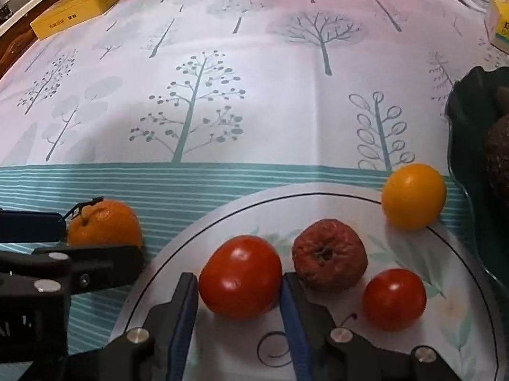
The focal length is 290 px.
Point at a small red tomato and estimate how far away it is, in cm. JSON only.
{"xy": [240, 280], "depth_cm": 10.8}
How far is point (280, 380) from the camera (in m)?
0.107
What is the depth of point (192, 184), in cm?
16.5
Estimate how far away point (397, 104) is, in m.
0.170
